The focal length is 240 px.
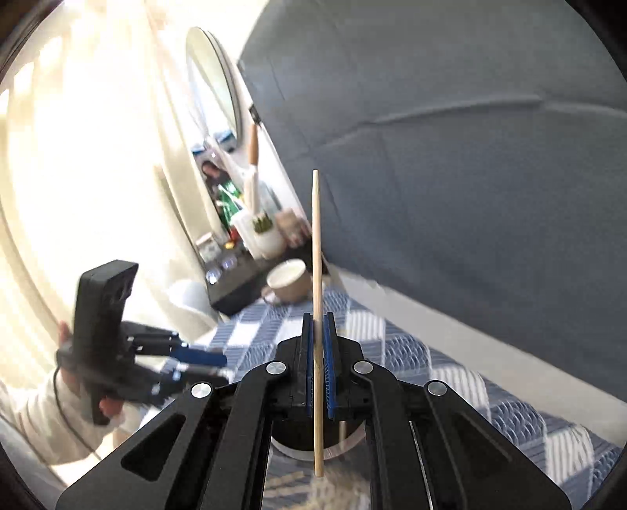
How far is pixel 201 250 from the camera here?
1.02 meters

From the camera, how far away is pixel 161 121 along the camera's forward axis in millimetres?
877

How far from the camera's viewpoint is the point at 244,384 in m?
0.07

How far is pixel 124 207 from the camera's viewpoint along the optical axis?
874 millimetres

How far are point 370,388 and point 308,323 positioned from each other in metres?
0.05

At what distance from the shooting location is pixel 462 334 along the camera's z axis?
12.50 inches

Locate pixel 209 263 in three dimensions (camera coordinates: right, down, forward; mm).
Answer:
(-442, 9, 967)

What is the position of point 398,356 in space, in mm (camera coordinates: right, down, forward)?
(134, 150, 343)

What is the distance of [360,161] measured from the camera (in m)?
0.34

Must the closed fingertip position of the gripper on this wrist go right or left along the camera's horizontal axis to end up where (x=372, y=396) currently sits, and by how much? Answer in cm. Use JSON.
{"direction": "right", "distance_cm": 1.8}

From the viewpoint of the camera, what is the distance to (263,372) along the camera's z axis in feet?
0.25

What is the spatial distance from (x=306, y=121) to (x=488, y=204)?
1.104 ft

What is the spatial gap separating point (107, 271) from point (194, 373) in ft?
0.38

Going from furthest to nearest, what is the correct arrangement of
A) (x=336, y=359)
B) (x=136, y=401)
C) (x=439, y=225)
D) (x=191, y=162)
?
1. (x=191, y=162)
2. (x=439, y=225)
3. (x=136, y=401)
4. (x=336, y=359)

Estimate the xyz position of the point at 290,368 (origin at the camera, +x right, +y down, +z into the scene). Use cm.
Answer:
(-0.8, 4.0, 8.3)

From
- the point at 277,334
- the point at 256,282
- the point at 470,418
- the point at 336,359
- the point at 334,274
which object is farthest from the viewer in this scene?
the point at 334,274

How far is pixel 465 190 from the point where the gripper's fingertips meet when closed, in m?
0.21

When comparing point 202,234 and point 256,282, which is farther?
point 202,234

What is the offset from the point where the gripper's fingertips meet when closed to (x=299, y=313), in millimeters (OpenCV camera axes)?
(-31, 82, 407)

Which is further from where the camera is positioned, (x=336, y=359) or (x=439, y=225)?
(x=439, y=225)

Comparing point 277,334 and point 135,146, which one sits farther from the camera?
point 135,146

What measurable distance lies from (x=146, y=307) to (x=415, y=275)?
4.079 ft

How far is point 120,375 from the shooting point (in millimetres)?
131

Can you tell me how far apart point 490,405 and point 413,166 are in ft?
1.05

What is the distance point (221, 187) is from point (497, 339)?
1235 mm

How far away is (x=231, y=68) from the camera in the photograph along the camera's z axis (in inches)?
19.21

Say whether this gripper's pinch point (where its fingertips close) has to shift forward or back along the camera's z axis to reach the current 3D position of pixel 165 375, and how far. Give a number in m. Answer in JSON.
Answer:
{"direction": "forward", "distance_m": 0.029}
